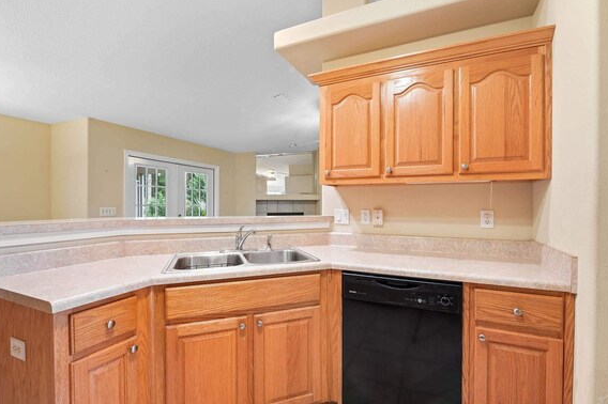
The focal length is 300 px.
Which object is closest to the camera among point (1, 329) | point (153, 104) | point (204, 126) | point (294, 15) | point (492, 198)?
point (1, 329)

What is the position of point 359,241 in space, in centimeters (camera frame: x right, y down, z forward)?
(40, 28, 217)

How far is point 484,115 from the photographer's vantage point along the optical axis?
5.08 feet

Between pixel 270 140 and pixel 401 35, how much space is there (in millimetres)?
4269

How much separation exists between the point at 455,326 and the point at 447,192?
35.6 inches

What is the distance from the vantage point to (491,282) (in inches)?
50.0

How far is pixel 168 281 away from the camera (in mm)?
1369

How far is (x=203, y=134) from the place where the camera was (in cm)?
545

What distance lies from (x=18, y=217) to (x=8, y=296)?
4428 millimetres

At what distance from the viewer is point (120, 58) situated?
9.41ft

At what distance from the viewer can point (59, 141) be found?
469 centimetres

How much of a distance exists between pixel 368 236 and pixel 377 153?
634mm

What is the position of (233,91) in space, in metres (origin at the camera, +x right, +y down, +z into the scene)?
(-0.84, -1.33, 3.67)

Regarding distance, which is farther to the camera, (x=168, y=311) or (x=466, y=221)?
(x=466, y=221)

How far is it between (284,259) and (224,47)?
1981 millimetres

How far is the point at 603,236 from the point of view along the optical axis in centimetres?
100

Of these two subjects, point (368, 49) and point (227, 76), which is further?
point (227, 76)

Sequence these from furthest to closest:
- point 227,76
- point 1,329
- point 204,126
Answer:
point 204,126 → point 227,76 → point 1,329

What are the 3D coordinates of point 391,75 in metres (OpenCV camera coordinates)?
(0.52, -0.75, 1.77)

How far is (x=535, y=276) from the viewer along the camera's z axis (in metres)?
1.26

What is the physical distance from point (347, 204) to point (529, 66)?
4.30 ft

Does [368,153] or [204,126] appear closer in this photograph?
[368,153]

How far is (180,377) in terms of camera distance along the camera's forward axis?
1392 mm
